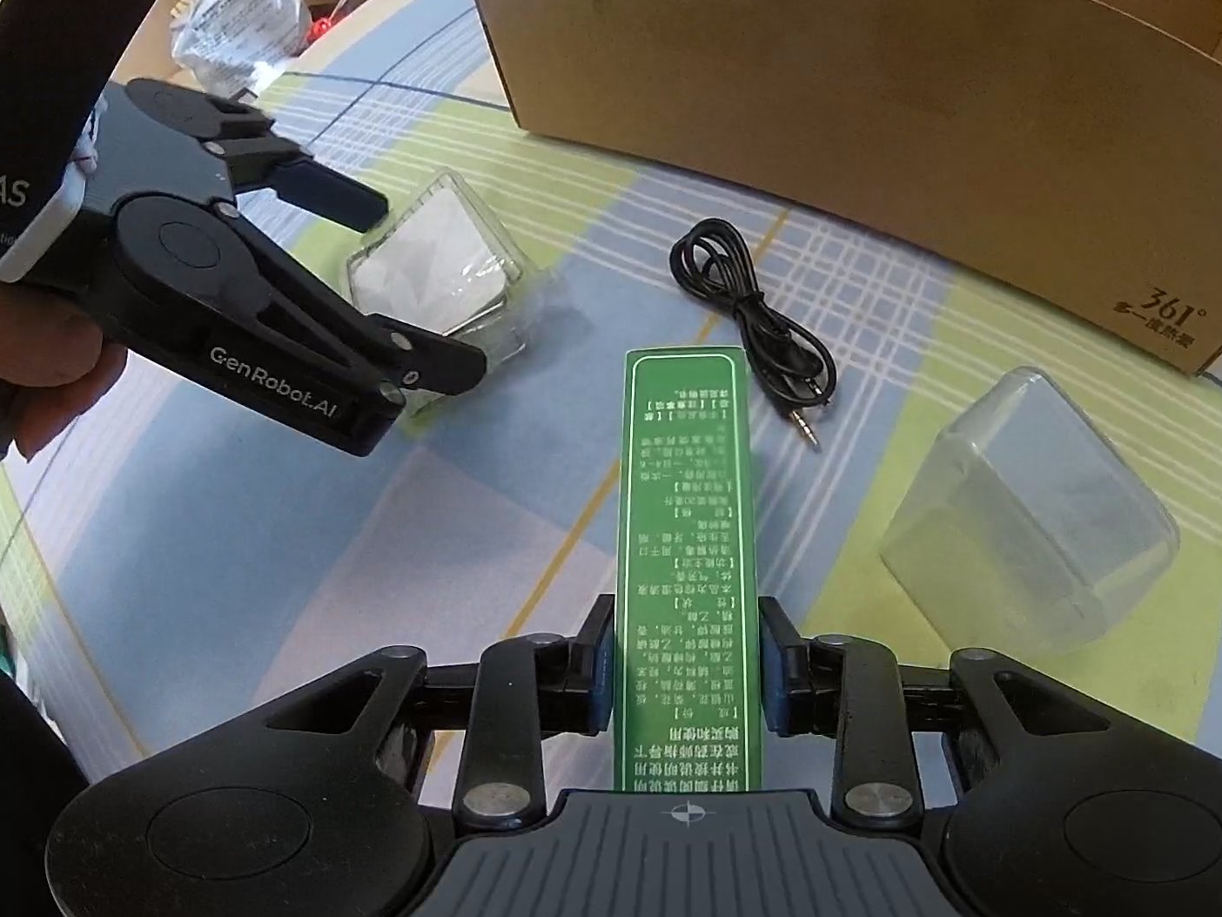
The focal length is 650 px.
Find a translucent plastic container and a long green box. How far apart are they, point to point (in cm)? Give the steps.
Translucent plastic container: at (1024, 538), depth ≈ 11.8 cm
Long green box: at (686, 582), depth ≈ 12.1 cm
Difference across the image ≈ 6.8 cm
Depth difference = 12.1 - 11.8 = 0.3 cm
Total distance = √(difference across the image² + depth difference²) = √(6.8² + 0.3²) = 6.8 cm
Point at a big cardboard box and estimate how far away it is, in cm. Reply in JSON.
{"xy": [985, 58], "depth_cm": 15.3}
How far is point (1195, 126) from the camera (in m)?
0.128
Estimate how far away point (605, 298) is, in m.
0.245
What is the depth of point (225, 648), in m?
0.190
